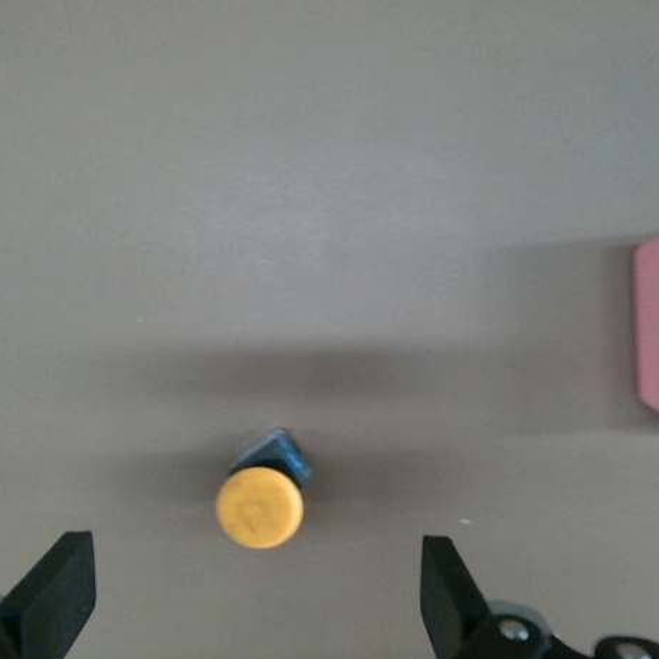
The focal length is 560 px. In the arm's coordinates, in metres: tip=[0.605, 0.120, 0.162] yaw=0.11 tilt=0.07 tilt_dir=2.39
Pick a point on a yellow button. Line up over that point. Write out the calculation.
Yellow button: pixel (259, 504)
Going straight down, the gripper lands at: (291, 428)
Gap right in the image ≈ -0.011 m
Gap up in the image ≈ -0.017 m
Image right, in the arm's axes = (cos(yaw), sin(yaw)) = (cos(0.11), sin(0.11)) = (0.994, 0.110)
Image up, in the arm's axes = (-sin(yaw), cos(yaw)) = (-0.110, 0.994)
Move = gap right × image right + gap up × image up = -0.011 × (0.994, 0.110) + (-0.017) × (-0.110, 0.994) = (-0.009, -0.018) m
Goal = tip + move = (0.605, 0.120) + (-0.009, -0.018) = (0.596, 0.102) m
Distance to move = √((-0.009)² + (-0.018)²) = 0.02012 m
Already lined up (within 0.02 m)? 0.02012 ≥ 0.02, so no
